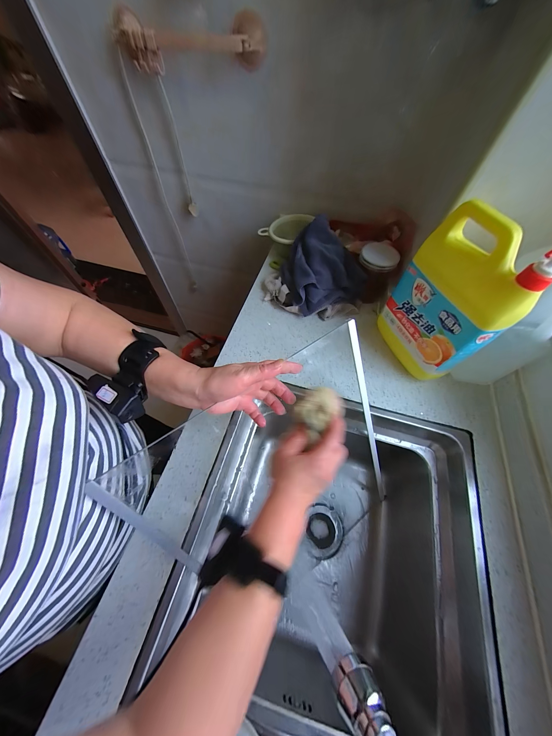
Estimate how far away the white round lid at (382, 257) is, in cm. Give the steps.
Opposite edges: (358, 257), (400, 257)
True span ≈ 9.2 cm
Apparent span = 400 - 358 = 42 px
Focal length ≈ 240 px
Distance = focal length · true span / apparent span = 240 · 9.2 / 42 = 52.6 cm
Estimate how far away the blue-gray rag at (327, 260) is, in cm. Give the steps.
Opposite edges: (301, 231), (355, 303)
True span ≈ 21.2 cm
Apparent span = √((355 - 301)² + (303 - 231)²) = 90 px
Distance = focal length · true span / apparent span = 240 · 21.2 / 90 = 56.5 cm
